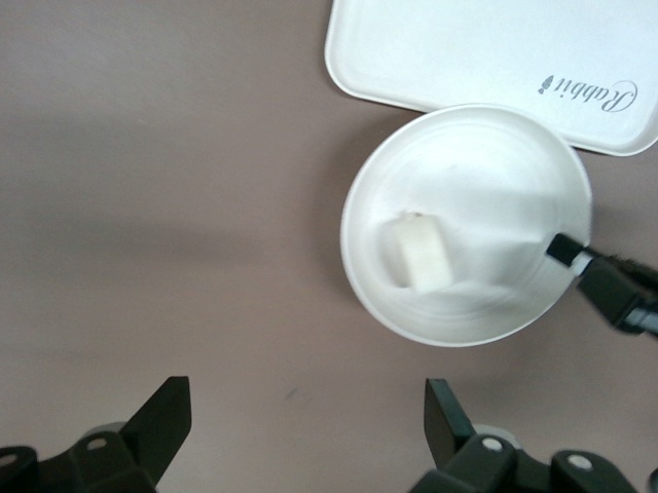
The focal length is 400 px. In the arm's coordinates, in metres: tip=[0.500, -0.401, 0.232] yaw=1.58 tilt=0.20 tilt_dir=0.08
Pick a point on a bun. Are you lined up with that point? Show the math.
Bun: pixel (416, 254)
Spot straight below the gripper: (317, 245)
Gap right in the picture ≈ 0.092 m
Gap up in the picture ≈ -0.006 m
Picture right, in the arm's axes = (cos(yaw), sin(yaw)) = (cos(1.58), sin(1.58)) = (-0.009, 1.000)
Picture up, in the arm's axes = (-sin(yaw), cos(yaw)) = (-1.000, -0.009)
Move = gap right × picture right + gap up × picture up = 0.092 × (-0.009, 1.000) + (-0.006) × (-1.000, -0.009) = (0.005, 0.092) m
Goal = tip + move = (0.500, -0.401) + (0.005, 0.092) = (0.505, -0.309) m
Length of the move = √(0.005² + 0.092²) = 0.092 m
Lined up (within 0.02 m)? 0.092 ≥ 0.02, so no
